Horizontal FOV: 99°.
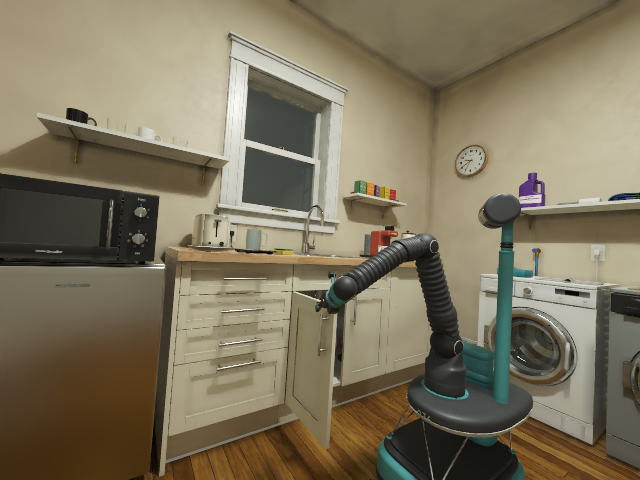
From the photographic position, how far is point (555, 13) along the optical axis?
78.88 inches

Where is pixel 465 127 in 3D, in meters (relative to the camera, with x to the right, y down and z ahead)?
(1.459, -1.128, 2.721)

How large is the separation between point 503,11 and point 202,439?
3.317 metres

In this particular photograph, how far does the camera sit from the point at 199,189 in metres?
1.700

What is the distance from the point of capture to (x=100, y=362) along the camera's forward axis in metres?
0.968

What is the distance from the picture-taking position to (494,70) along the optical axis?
2528 millimetres

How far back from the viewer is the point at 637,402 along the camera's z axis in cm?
129.8

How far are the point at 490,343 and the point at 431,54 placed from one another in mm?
2491

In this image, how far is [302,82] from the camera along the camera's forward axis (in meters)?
2.078

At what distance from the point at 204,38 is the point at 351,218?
5.327ft

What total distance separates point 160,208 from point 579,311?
2441mm

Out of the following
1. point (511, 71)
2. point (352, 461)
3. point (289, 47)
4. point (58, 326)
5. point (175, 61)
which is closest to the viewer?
point (58, 326)

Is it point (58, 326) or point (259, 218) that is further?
point (259, 218)

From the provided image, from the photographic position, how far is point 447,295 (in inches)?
40.99

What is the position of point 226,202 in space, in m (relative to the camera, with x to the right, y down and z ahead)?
(-0.610, -0.245, 1.770)

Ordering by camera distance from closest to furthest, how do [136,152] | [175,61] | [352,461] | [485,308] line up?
[352,461]
[136,152]
[175,61]
[485,308]

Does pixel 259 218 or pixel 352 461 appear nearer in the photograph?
pixel 352 461

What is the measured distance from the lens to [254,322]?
51.65 inches

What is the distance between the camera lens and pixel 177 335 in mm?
1121

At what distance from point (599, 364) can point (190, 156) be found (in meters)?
2.549

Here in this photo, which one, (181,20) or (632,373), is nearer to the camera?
(632,373)

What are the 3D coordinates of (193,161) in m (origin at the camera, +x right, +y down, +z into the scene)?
(-0.761, -0.472, 1.632)

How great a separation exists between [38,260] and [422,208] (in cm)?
292.0
